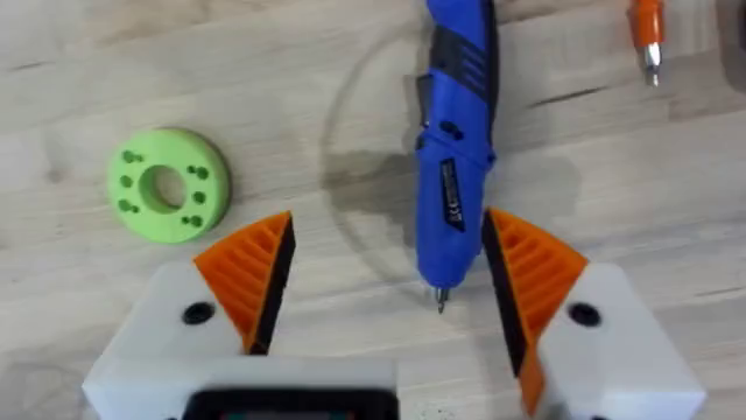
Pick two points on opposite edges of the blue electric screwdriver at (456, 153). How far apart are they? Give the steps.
True size ≈ 5.3 cm
Opposite edges: (416, 151), (494, 155)
Size in the image = sqrt((494 - 416)^2 + (155 - 151)^2) = 78 px
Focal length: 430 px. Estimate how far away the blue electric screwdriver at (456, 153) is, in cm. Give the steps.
Distance from the camera = focal length * true size / size in the image = 430 * 5.3 / 78 = 29.2 cm
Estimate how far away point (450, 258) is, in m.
0.298
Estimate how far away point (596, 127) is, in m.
0.313
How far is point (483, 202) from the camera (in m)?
0.332
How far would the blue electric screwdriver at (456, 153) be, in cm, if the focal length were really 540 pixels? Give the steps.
Distance from the camera = focal length * true size / size in the image = 540 * 5.3 / 78 = 36.7 cm
